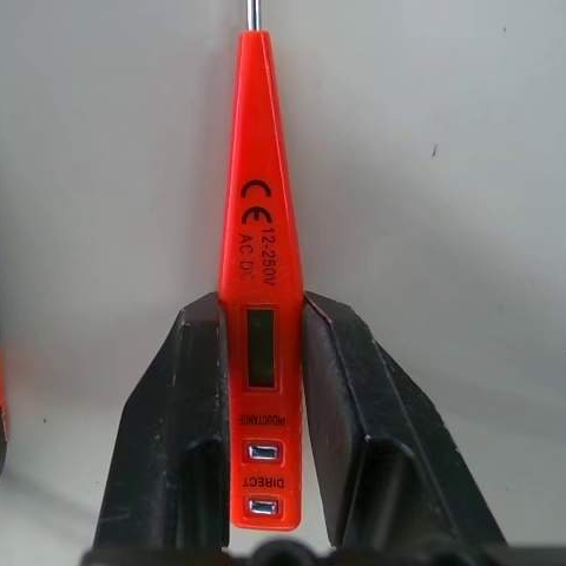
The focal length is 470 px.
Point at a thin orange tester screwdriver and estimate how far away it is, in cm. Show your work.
Position in the image: (261, 291)
Edge pixels: (261, 30), (261, 528)
Size in the image = 528 - 30 = 498 px
Physical size ≈ 10.1 cm
Depth = focal length × physical size / size in the image = 470 × 10.1 / 498 = 9.5 cm
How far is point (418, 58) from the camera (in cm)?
8.5
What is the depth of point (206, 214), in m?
0.097
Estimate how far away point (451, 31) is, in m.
0.084
